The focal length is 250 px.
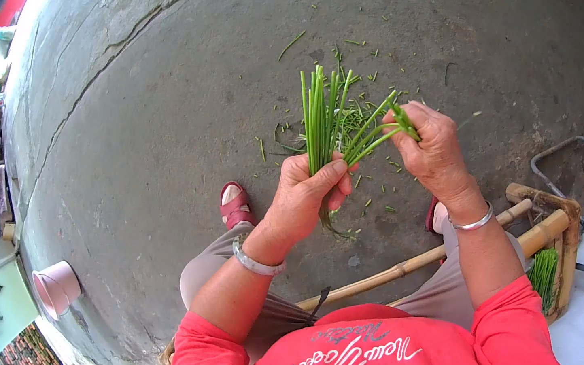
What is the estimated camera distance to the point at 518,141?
1.940 feet

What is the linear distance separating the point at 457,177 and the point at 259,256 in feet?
0.776

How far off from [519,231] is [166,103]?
1365mm

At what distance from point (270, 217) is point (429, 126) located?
0.642 ft

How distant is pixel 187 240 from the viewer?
0.838 m

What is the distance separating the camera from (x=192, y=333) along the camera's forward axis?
255 millimetres

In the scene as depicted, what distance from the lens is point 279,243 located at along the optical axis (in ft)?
0.926

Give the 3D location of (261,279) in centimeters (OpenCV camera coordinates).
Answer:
(-4.0, 11.5, 28.6)

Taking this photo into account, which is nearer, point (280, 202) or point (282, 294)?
point (280, 202)

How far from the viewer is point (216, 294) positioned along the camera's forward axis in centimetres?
27.2

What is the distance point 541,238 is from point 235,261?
0.650 meters

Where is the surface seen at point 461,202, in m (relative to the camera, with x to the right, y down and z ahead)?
(0.181, 0.019, 0.223)

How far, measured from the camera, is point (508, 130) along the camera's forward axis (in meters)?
0.597

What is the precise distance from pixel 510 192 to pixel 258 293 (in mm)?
830

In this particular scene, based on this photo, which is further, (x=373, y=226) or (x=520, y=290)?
(x=373, y=226)

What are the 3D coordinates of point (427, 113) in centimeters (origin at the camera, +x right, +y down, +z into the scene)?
(13.7, -7.4, 22.5)

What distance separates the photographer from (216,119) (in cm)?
75.4

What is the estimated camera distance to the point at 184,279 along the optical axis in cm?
36.2

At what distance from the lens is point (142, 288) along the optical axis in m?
0.938

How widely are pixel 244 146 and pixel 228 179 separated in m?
0.113
